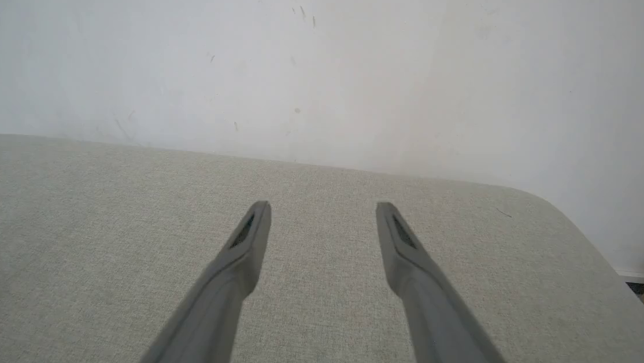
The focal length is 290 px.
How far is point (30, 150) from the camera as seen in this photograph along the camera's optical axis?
44.9 centimetres

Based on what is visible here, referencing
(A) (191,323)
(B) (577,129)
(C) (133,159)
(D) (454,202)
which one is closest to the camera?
(A) (191,323)

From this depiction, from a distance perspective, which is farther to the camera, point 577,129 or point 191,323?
point 577,129

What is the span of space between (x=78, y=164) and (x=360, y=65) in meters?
0.461

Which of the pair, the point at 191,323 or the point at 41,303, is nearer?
the point at 191,323

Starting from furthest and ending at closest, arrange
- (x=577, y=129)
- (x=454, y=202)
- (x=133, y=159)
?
(x=577, y=129), (x=133, y=159), (x=454, y=202)

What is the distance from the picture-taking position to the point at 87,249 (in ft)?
0.894

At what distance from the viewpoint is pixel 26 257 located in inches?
10.19

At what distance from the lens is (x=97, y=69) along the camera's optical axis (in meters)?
0.555

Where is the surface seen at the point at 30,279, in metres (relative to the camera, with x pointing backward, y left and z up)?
(-0.240, 0.257, -0.086)

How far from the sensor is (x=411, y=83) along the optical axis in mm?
494

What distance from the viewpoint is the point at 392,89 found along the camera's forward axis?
1.651 ft

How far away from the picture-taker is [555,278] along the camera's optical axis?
28.9 centimetres

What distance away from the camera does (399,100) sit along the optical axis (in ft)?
1.677

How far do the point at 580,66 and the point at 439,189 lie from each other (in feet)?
1.012

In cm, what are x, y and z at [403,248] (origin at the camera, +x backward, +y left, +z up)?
(-9.0, -2.6, -2.1)

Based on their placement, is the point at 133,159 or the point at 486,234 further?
the point at 133,159

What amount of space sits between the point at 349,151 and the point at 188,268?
38.9 centimetres

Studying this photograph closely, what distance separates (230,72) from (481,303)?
1.696 ft

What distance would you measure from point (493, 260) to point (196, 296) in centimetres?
32.6

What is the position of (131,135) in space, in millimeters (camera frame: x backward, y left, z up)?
(-628, 415, 101)

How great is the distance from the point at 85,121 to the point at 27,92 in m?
0.133

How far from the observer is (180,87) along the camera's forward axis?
0.555 m
